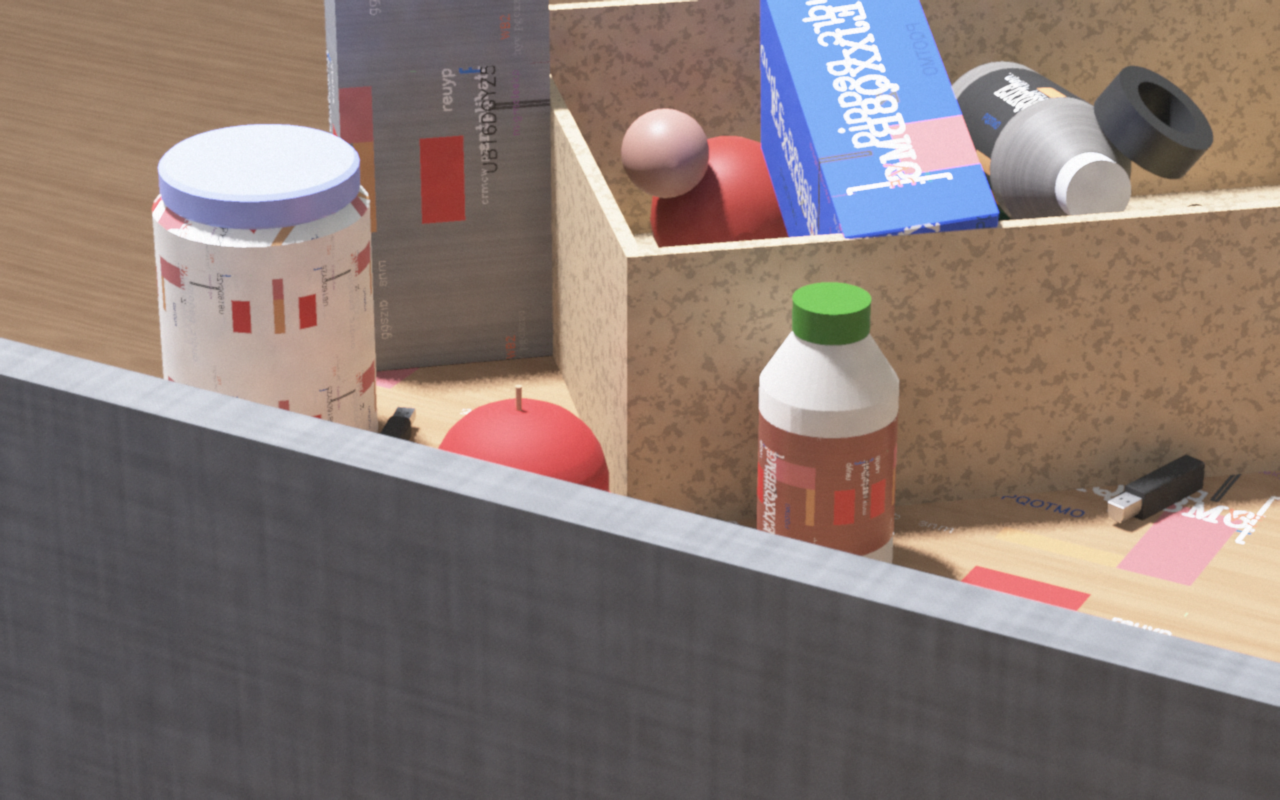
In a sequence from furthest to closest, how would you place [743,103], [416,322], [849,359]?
1. [743,103]
2. [416,322]
3. [849,359]

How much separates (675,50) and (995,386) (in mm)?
305

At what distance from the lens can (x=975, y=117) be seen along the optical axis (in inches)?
58.76

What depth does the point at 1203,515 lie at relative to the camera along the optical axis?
1.33m

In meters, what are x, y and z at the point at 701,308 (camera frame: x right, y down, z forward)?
(0.024, -0.036, 1.282)

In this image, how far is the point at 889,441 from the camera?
1257 millimetres

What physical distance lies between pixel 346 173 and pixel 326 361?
7.7 centimetres

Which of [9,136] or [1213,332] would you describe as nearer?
[1213,332]

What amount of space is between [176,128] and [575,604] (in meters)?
3.07

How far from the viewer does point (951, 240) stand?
1.29m

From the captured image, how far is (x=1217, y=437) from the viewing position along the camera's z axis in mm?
1355

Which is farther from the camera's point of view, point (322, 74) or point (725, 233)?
point (322, 74)

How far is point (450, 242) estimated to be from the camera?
4.702 ft

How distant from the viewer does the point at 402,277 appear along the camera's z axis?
56.51 inches

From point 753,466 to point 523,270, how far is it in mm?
182

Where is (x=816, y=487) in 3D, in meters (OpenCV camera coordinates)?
(0.068, 0.033, 1.252)

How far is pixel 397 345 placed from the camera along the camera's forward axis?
1.45 meters
